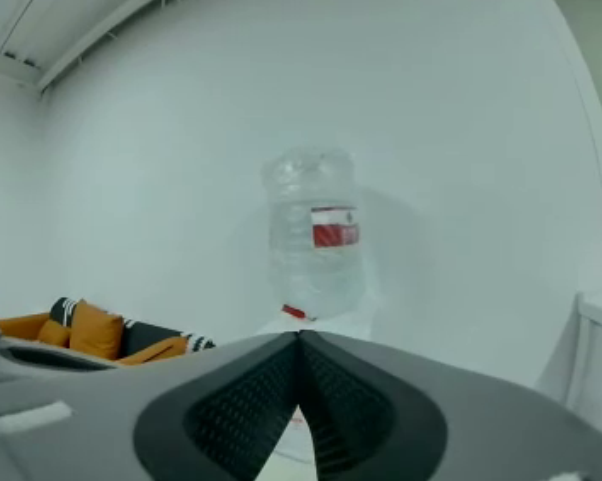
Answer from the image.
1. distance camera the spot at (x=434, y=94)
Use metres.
I'd say 0.769 metres.
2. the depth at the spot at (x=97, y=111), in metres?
Estimated at 1.430 metres.
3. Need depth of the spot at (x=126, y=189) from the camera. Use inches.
That's 51.3 inches.
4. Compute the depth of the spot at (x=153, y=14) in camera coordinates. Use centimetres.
I'd estimate 125.3 centimetres.
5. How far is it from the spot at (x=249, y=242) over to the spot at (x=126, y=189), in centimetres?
About 88.8 centimetres.
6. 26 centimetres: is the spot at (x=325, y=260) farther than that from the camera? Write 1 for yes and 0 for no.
1
